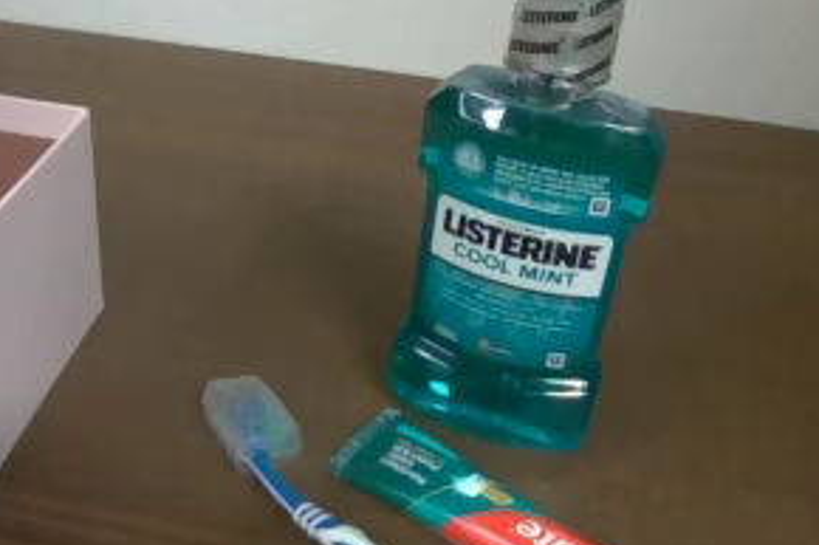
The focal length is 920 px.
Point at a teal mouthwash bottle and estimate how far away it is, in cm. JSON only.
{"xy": [540, 156], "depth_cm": 27.9}
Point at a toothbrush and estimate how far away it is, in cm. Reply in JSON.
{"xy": [244, 410], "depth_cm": 32.8}
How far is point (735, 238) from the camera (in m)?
0.485
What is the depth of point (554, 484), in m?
0.324
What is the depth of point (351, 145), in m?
0.536
